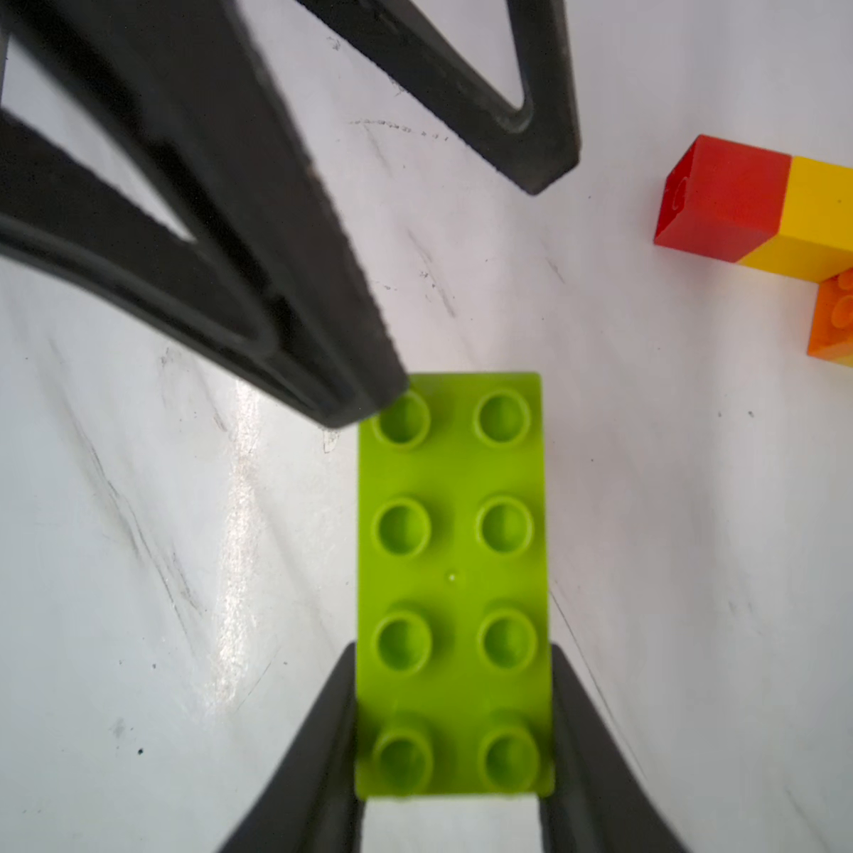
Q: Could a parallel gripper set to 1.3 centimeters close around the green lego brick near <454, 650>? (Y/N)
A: N.
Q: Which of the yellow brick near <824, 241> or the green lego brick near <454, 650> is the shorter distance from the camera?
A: The green lego brick.
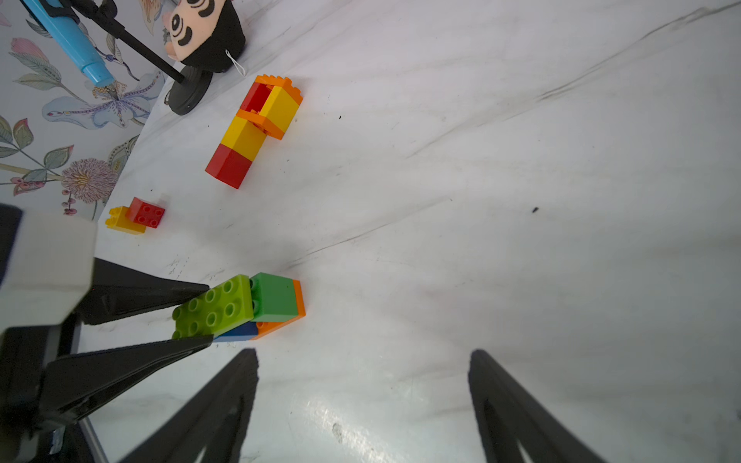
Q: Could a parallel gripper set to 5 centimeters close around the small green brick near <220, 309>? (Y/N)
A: Y.
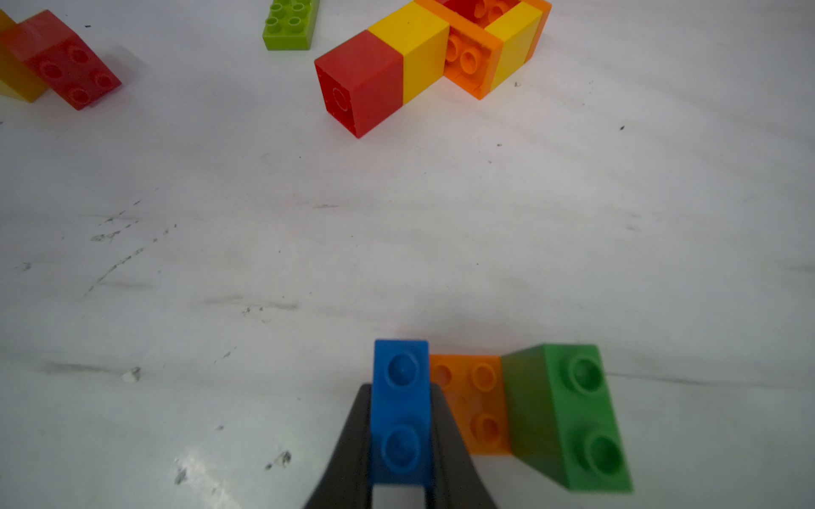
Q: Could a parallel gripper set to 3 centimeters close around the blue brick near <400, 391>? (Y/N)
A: Y.
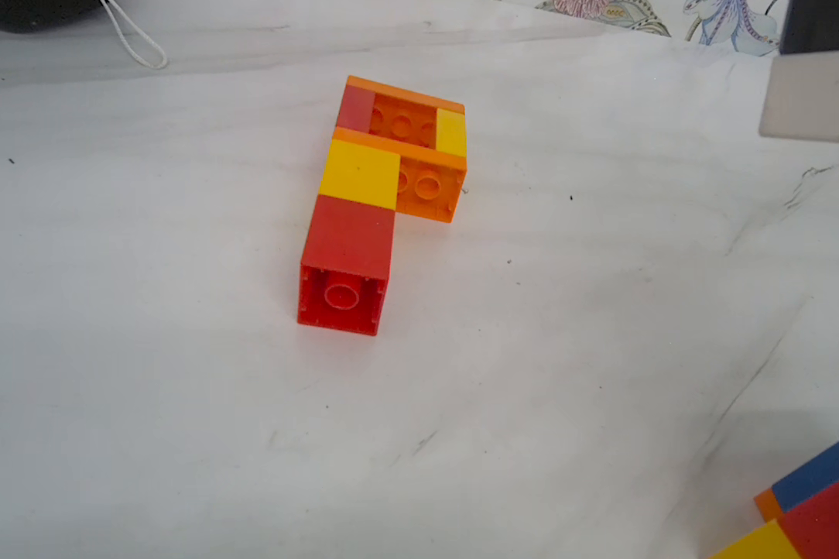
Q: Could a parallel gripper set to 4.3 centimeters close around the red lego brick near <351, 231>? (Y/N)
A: Y.
